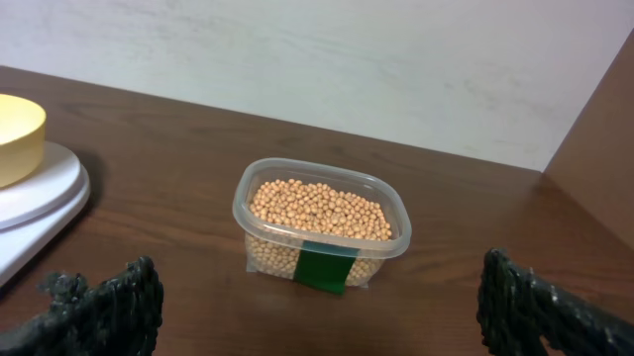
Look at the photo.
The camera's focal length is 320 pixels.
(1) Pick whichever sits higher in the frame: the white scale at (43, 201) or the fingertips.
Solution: the white scale at (43, 201)
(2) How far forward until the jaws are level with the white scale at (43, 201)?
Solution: 16.5 cm
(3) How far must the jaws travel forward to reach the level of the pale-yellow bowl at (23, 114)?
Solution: 22.6 cm
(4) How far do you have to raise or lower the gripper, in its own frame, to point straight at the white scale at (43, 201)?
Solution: 6.1 cm down
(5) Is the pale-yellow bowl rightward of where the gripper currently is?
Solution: nope
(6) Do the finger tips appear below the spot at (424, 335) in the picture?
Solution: nope
